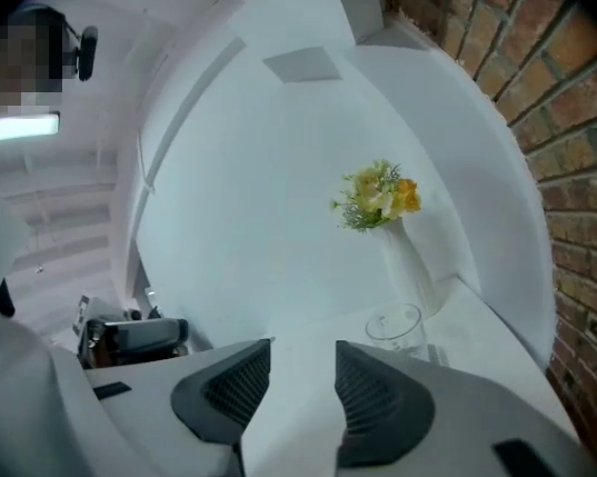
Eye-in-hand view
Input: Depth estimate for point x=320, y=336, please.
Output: 48.4 cm
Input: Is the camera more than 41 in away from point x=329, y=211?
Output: No
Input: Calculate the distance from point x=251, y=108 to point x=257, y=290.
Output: 78.8 cm
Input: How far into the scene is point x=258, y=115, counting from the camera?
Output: 60.2 cm
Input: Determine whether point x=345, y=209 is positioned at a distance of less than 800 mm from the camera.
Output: Yes
